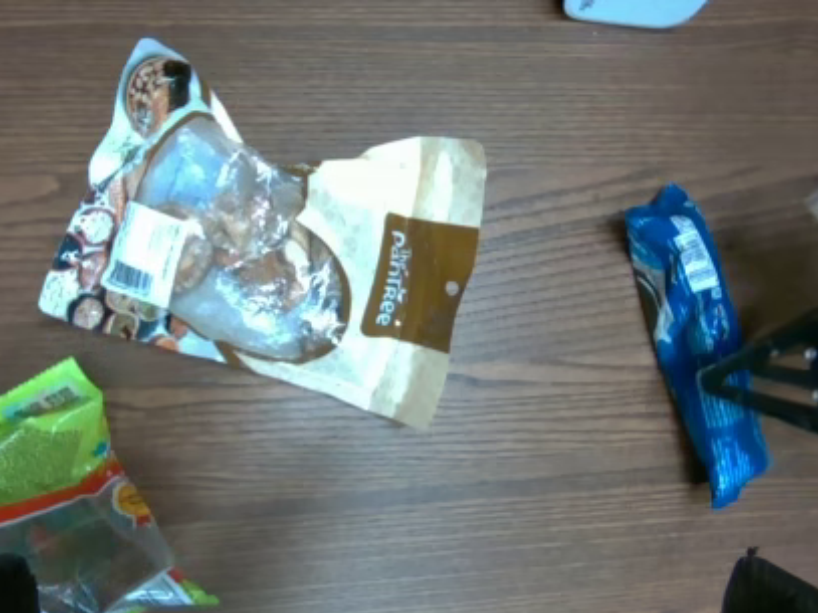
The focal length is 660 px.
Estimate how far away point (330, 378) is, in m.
0.375
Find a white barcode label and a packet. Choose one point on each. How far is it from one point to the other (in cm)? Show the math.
White barcode label: pixel (137, 278), depth ≈ 34.5 cm
Packet: pixel (692, 314), depth ≈ 39.2 cm
Difference in the image plane ≈ 31.8 cm
Depth difference = 39.2 - 34.5 = 4.7 cm
Total distance = sqrt(difference in the image plane^2 + depth difference^2) = sqrt(31.8^2 + 4.7^2) = 32.1 cm
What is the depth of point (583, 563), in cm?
40.3
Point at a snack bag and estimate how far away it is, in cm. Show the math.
Location: (284, 272)
Opposite edges: (88, 175), (460, 292)
Size in pixels = sqrt((460 - 88)^2 + (292 - 175)^2) = 390 px
Real size ≈ 21.3 cm
Distance from the camera = focal length * real size / size in pixels = 660 * 21.3 / 390 = 36.0 cm
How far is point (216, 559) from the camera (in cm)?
37.1
